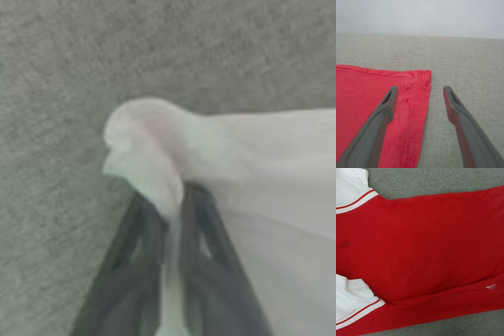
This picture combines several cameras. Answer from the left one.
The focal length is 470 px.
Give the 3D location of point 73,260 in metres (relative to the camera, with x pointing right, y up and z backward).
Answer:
(-0.016, -0.016, -0.081)

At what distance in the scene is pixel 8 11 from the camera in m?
0.07

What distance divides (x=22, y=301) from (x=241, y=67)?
5.5 cm

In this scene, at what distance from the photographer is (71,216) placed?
8.0 centimetres

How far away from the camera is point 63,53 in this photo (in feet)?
0.25

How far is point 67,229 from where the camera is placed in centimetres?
8.0

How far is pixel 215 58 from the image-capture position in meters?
0.08

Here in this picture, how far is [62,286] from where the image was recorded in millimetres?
81

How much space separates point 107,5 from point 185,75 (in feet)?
0.06

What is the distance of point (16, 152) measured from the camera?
78 mm

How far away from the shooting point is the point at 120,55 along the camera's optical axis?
78mm

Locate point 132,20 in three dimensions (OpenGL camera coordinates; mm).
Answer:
(-6, 24, -77)

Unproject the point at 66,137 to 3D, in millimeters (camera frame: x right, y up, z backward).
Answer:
(-17, 5, -79)

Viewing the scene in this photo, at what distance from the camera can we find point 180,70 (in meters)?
0.08
